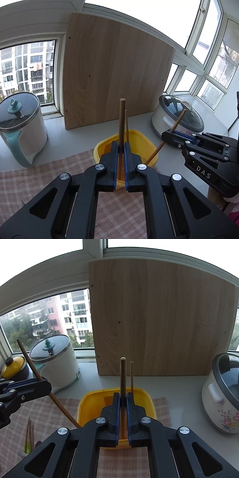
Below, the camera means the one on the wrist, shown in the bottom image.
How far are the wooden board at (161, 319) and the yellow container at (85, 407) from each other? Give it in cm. around 32.7 cm
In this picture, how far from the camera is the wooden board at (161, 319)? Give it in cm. around 35.7 cm
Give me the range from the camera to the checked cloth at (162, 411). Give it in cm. around 33.6 cm
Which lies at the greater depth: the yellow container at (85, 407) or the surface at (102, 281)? the surface at (102, 281)
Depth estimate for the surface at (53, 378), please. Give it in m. around 0.370 m
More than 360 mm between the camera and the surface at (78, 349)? yes
